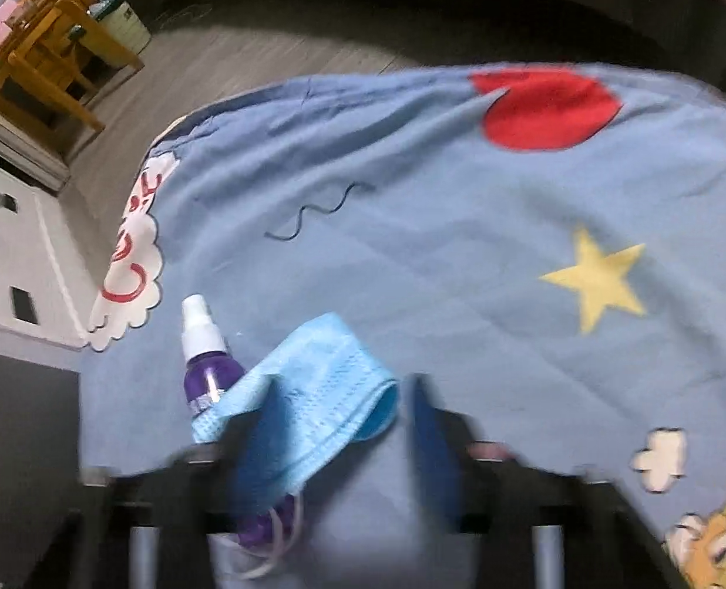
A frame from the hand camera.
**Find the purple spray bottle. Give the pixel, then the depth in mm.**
[204, 355], 155 millimeters

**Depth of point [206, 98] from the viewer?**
639 millimeters

